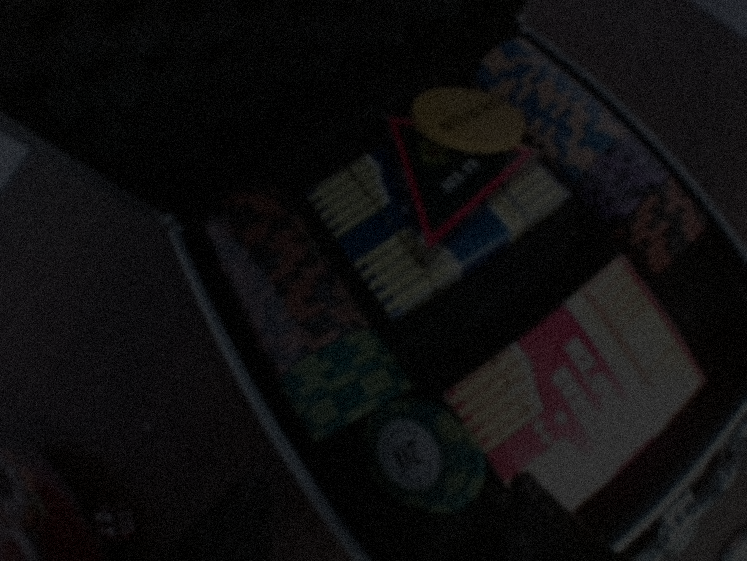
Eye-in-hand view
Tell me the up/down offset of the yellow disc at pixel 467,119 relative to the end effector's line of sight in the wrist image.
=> Up: 0.090 metres.
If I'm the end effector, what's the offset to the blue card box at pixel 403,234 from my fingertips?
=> Right: 0.006 metres; up: 0.046 metres; forward: 0.080 metres.
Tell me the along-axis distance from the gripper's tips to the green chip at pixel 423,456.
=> 0.027 metres.
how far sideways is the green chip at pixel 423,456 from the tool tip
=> Right: 0.012 metres.
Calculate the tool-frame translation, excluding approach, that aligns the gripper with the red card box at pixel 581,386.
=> Right: 0.068 metres; up: 0.005 metres.
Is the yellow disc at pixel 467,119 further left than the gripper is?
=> Nope.
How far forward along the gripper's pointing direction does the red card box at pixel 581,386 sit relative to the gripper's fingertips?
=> 0.038 metres.
